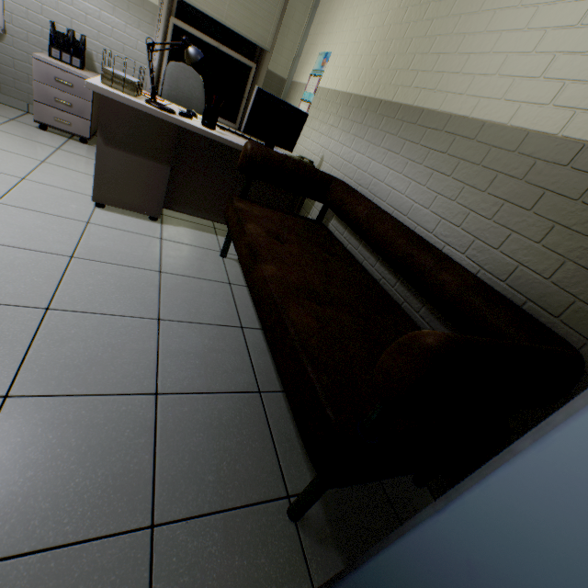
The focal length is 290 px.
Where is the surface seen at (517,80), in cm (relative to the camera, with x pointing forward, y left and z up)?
(143, -109, 104)

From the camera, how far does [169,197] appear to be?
254 centimetres

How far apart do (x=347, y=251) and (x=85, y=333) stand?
1.78 m

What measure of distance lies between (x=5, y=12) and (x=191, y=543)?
4.99 metres

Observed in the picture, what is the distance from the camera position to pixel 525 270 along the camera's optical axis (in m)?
1.28

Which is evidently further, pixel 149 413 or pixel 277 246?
pixel 277 246

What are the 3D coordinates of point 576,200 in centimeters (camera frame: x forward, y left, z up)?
(117, -112, 37)

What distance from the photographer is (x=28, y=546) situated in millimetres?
803

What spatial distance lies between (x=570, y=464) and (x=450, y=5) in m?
2.56

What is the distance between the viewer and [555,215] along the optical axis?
1220 mm

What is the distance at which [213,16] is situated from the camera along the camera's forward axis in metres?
3.47

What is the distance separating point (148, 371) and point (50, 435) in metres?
0.41

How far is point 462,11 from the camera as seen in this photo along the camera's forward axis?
1.76 metres

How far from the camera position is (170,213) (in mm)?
2871

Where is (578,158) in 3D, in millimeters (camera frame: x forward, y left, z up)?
(1182, -1143, 545)

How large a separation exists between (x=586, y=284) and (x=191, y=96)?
12.6ft

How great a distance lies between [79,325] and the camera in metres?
1.43

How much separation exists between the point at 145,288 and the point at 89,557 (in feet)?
4.33

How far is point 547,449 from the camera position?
455 millimetres

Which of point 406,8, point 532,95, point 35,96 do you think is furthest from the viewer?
point 35,96

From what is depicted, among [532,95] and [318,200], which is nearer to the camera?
[532,95]

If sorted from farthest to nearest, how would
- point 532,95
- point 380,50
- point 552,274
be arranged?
point 380,50 > point 532,95 > point 552,274

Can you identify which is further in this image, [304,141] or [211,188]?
[304,141]
